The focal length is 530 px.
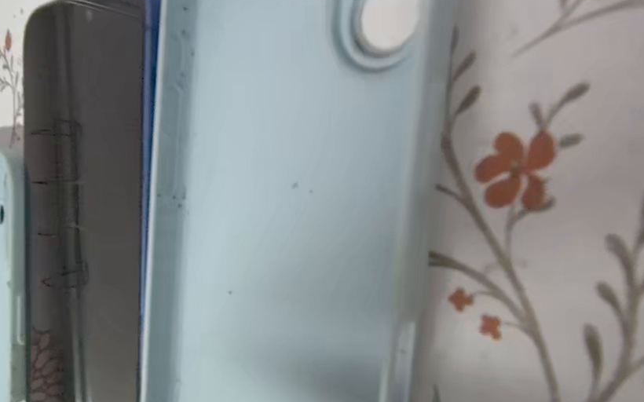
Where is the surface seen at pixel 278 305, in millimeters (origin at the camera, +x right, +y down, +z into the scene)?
(-11, 24, 123)

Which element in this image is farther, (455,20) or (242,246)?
(242,246)

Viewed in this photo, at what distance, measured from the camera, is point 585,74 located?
0.091 m

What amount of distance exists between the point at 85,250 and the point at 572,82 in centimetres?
14.4

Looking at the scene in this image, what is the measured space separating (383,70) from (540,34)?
0.029 m

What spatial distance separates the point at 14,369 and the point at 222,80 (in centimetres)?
14.0

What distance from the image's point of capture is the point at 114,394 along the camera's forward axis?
0.153 m

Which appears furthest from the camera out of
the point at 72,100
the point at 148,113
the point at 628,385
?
the point at 72,100

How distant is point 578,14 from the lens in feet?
0.301

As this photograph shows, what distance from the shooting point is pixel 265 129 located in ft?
0.419

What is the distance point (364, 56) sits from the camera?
11.3 cm

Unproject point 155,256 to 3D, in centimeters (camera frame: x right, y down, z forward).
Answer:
(-4.7, 1.5, 14.2)

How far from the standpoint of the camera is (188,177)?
0.471 feet

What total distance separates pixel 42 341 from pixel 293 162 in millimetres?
122

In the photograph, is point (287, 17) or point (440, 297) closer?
point (440, 297)

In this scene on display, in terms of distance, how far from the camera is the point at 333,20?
118mm

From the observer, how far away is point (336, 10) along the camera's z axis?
0.118 m

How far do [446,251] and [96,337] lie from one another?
0.118 meters

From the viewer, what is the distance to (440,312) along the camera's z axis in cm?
10.1

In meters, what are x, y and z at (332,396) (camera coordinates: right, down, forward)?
(0.002, 0.041, 0.113)

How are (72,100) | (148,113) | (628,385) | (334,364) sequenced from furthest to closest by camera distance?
(72,100), (148,113), (334,364), (628,385)

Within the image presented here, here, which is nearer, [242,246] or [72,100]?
[242,246]

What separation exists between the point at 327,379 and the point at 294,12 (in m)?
0.078
